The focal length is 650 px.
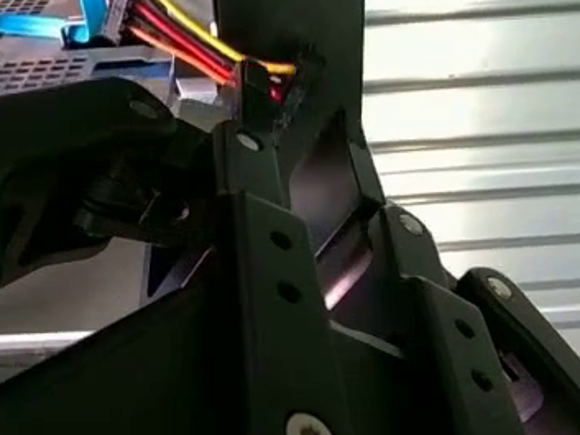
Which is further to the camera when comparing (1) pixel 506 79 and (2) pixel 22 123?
(1) pixel 506 79

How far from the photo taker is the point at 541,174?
1.347 feet

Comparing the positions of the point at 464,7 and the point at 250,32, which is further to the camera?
the point at 464,7

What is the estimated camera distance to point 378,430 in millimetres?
83

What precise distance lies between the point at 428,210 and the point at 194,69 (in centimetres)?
28.1

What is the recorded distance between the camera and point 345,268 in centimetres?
13.3

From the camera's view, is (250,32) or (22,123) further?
(250,32)

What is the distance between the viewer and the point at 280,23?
6.25 inches

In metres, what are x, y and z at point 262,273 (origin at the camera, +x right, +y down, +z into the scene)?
(-0.004, 0.007, 0.085)

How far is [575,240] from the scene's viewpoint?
17.46 inches

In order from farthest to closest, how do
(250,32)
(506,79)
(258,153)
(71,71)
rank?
(506,79)
(71,71)
(250,32)
(258,153)

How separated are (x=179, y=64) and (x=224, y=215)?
0.081 meters

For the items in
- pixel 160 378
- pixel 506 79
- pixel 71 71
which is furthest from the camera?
pixel 506 79

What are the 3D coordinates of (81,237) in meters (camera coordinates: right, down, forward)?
(-0.034, 0.003, 0.105)

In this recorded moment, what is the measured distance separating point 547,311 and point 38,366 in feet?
1.523

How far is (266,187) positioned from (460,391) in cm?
4.6

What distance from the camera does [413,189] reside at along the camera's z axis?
41.2 centimetres

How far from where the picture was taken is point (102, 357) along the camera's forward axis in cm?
7.2

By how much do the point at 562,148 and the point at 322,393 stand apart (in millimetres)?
368

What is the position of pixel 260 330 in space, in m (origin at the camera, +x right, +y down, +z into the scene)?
(-0.004, 0.013, 0.076)

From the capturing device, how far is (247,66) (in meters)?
0.150

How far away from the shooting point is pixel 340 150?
0.145 metres

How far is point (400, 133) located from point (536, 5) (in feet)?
0.326
